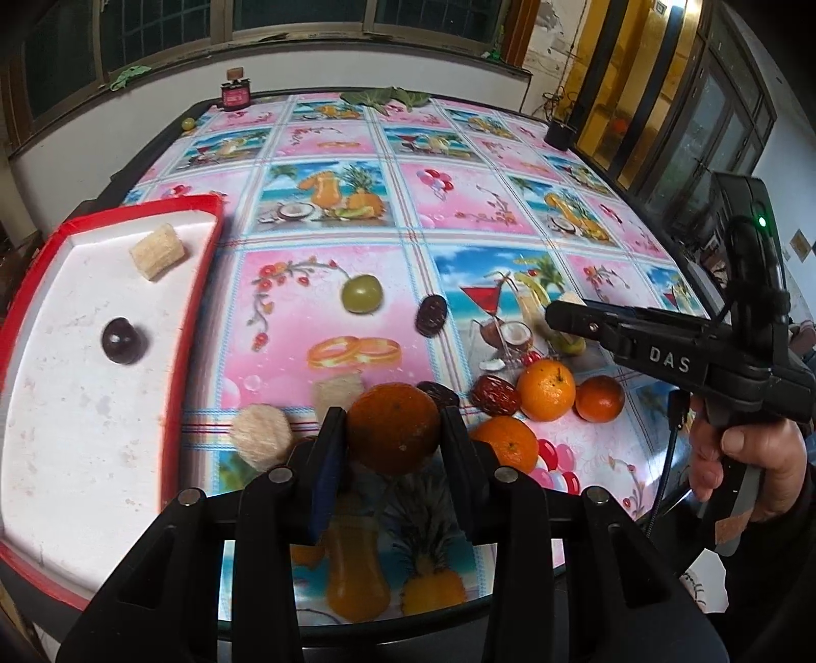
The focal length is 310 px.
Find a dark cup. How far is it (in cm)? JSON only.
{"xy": [559, 133], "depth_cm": 48.7}
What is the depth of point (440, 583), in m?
0.115
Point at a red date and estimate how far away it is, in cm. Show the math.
Position in the image: (494, 395)
Edges: (486, 414), (506, 380)
Size in the image = √((506 − 486)² + (414 − 380)²) = 39 px
Physical size ≈ 2.1 cm
Distance = focal length × physical size ÷ size in the image = 310 × 2.1 ÷ 39 = 16.7 cm
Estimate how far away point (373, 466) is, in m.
0.109
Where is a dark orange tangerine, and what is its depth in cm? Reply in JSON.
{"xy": [393, 428], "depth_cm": 10.5}
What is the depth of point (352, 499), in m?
0.136
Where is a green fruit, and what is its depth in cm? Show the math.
Position in the image: (361, 293)
Edges: (340, 294), (384, 294)
Size in the image = 384 − 340 = 44 px
Physical size ≈ 2.7 cm
Distance = focal length × physical size ÷ size in the image = 310 × 2.7 ÷ 44 = 19.0 cm
